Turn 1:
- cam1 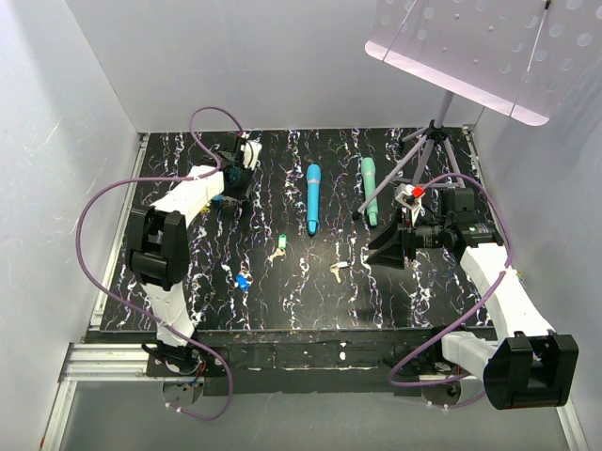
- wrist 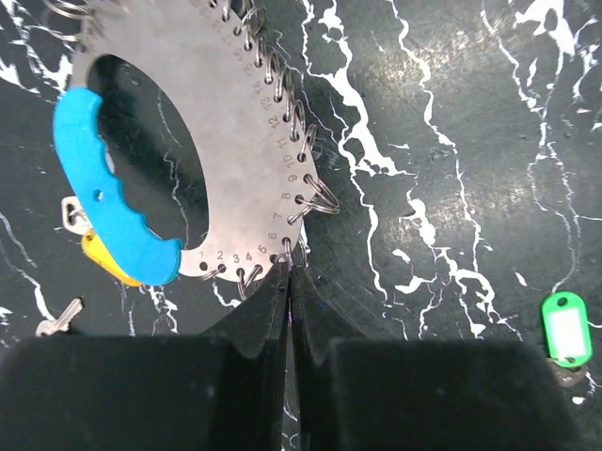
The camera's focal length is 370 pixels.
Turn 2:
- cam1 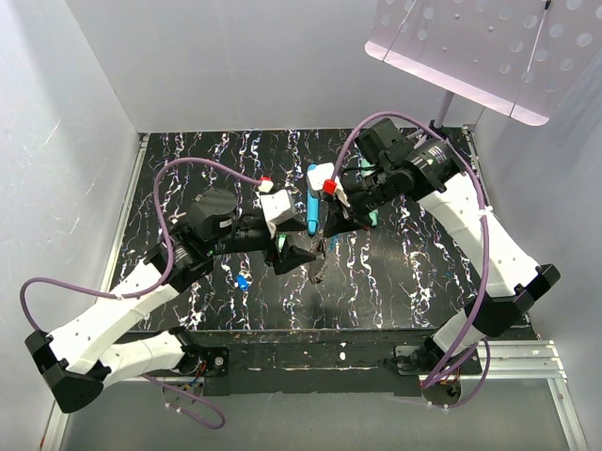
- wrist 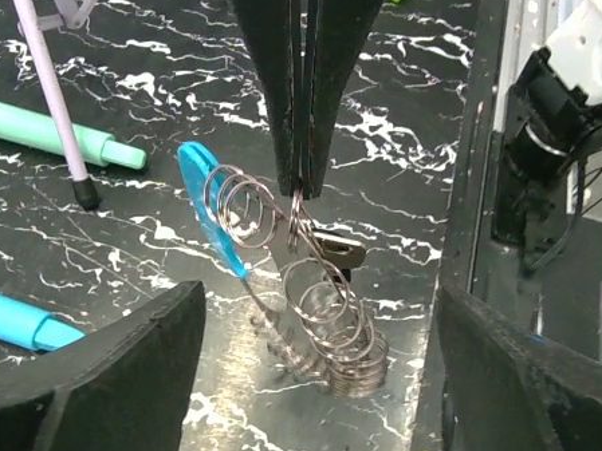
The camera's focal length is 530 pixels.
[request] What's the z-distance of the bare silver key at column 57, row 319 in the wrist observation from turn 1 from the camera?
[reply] 26.8 centimetres
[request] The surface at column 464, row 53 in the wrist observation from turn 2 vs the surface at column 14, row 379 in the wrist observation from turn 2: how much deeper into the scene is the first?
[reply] 52.5 centimetres
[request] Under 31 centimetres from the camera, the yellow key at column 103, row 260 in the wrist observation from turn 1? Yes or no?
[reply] Yes
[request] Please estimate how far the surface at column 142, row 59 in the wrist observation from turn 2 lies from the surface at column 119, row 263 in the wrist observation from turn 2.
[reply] 24.6 centimetres
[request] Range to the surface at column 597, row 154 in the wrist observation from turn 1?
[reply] 18.5 centimetres
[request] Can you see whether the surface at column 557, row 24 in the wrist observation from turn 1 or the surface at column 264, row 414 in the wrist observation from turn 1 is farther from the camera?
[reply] The surface at column 557, row 24 in the wrist observation from turn 1
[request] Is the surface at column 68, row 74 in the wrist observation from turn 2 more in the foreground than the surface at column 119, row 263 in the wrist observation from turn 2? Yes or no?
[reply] No
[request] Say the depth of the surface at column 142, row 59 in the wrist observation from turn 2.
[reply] 59.1 centimetres
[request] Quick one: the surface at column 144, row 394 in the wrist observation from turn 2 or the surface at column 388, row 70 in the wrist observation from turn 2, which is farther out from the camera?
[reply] The surface at column 388, row 70 in the wrist observation from turn 2
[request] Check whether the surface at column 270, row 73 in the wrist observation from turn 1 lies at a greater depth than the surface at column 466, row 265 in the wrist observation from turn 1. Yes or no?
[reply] No
